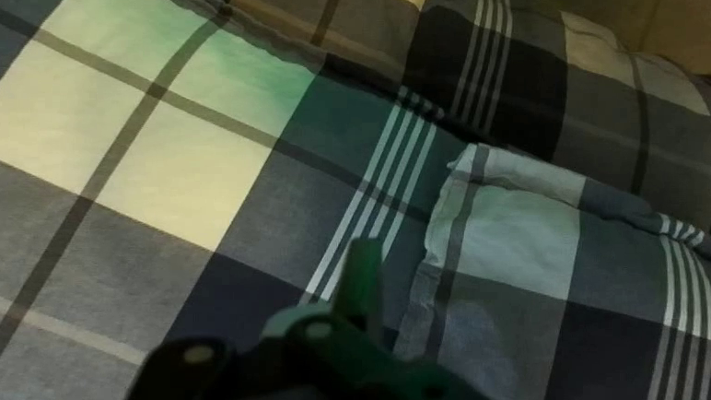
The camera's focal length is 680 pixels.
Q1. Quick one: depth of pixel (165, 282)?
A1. Approximately 42.8 cm

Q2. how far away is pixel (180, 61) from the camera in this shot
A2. Approximately 43.7 cm

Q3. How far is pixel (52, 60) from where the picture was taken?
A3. Approximately 41.8 cm

